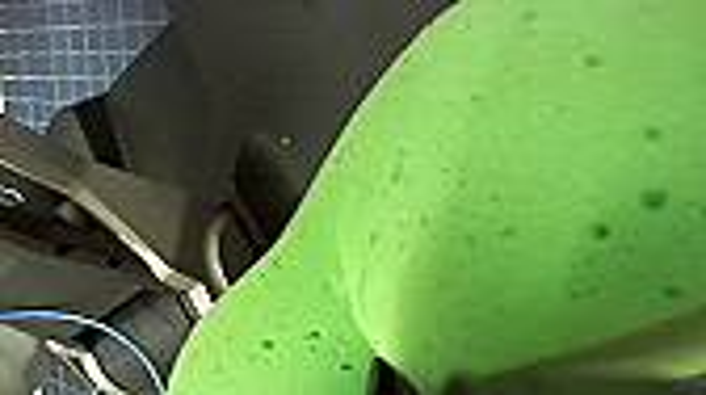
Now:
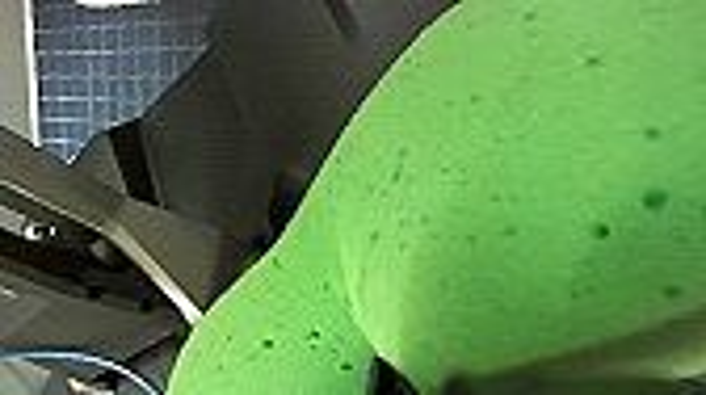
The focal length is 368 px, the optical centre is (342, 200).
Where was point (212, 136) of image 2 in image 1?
[177, 106]
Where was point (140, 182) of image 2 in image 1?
[107, 149]
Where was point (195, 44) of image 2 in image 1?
[162, 17]
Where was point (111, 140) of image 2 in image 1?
[77, 115]
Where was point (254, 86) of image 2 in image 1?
[216, 54]
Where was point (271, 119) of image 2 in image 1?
[232, 87]
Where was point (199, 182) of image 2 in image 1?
[166, 152]
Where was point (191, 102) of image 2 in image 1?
[156, 74]
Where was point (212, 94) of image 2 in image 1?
[176, 65]
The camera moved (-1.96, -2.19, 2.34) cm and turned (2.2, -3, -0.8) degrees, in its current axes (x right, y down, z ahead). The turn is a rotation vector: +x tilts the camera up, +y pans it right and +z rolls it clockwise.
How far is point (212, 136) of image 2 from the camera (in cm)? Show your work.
In image 1: (177, 106)
Lens distortion: small
With the camera's turn undone = (177, 106) rotated by (-2.2, 3, 0.8) degrees = (202, 121)
Shift in y = 121 − 136 = -15 px
Pixels from centre = 121 − 200 = -79 px
Depth = (focal length × move down − pixels from centre × move ahead) / shift = (368 × (-2.19) − (-79) × 2.34) / (-15) = (-805.92 − (-184.86)) / (-15) = -621.06 / (-15) = 41.4 cm
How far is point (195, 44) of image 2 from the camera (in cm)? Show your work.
In image 1: (162, 17)
Lens distortion: small
With the camera's turn undone = (162, 17) rotated by (-2.2, 3, 0.8) degrees = (191, 36)
Shift in y = 36 − 44 = -8 px, too small to triangulate
Depth by eye ≈ 68.8 cm
